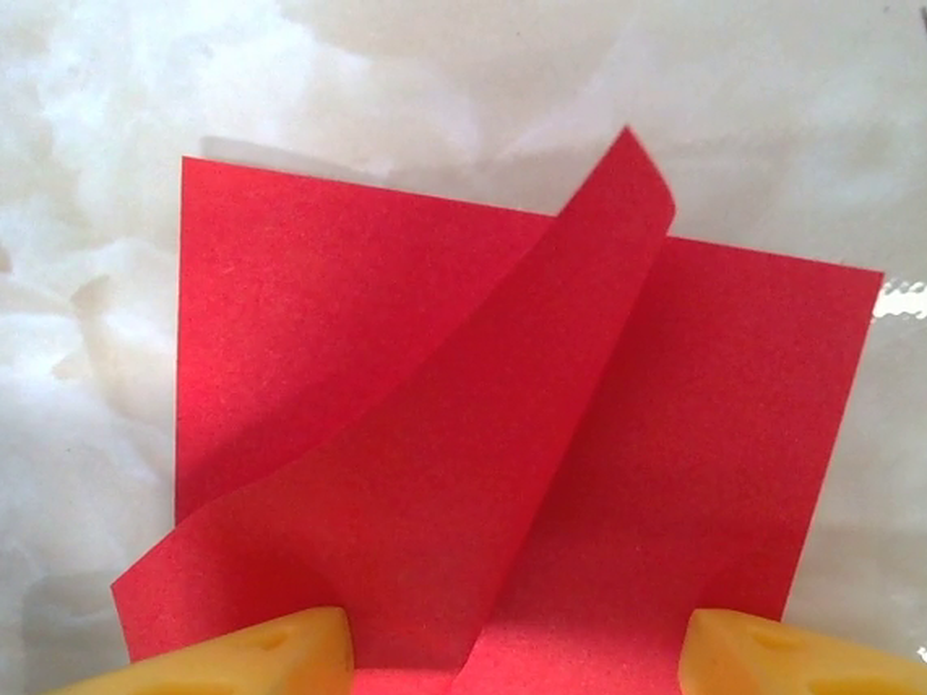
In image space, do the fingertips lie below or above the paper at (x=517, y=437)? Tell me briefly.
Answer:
In the image, the fingertips are below the paper at (x=517, y=437).
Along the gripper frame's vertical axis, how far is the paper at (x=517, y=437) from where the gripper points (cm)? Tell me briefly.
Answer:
2.9 cm up in the tool frame.
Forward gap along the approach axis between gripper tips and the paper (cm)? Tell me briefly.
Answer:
Close to 0.9 cm.
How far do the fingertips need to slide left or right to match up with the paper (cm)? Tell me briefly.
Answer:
0.1 cm to the left or so.
